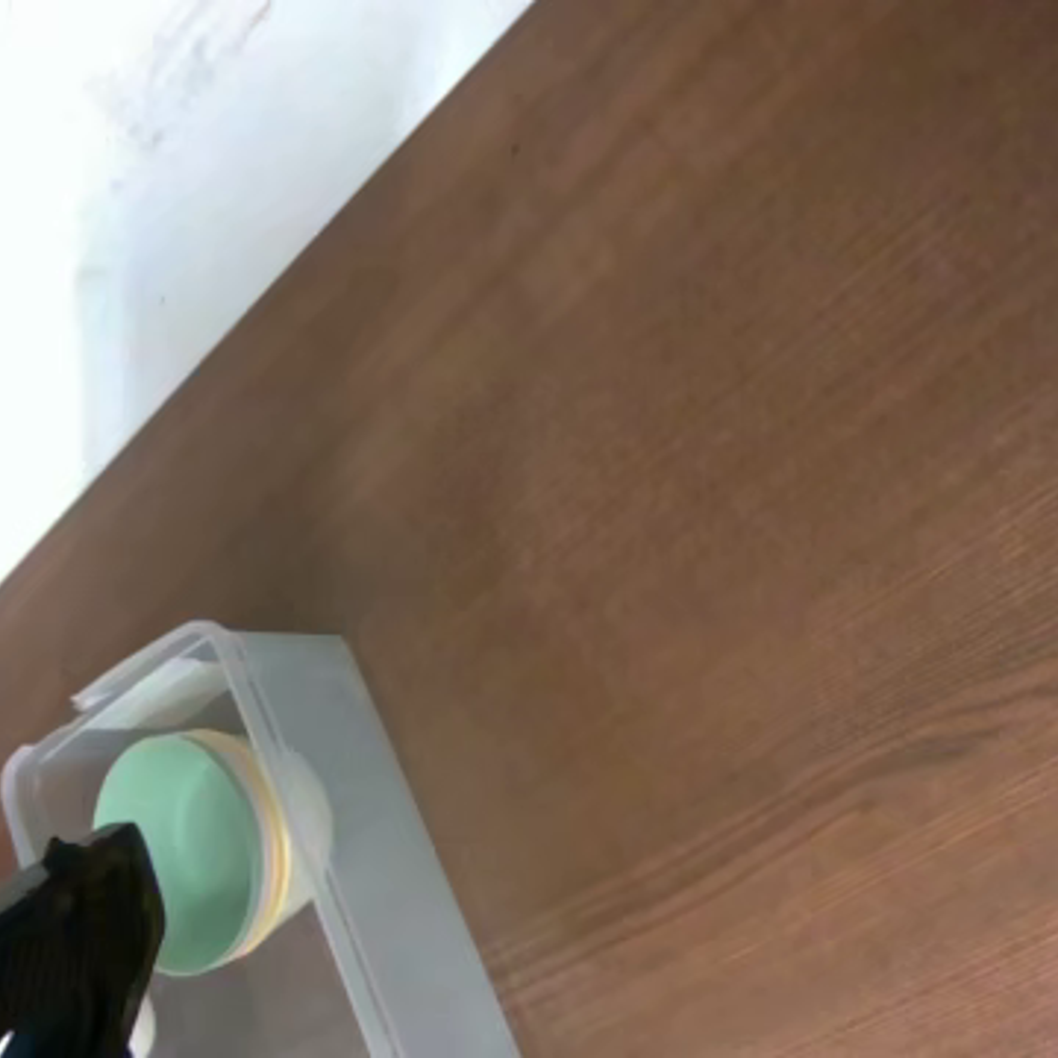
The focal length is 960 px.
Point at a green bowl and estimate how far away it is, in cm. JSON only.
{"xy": [168, 789], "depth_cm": 48.8}
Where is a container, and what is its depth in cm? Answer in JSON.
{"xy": [360, 983], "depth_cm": 40.6}
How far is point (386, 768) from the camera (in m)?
0.499
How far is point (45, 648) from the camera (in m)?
0.648
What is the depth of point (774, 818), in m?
0.417
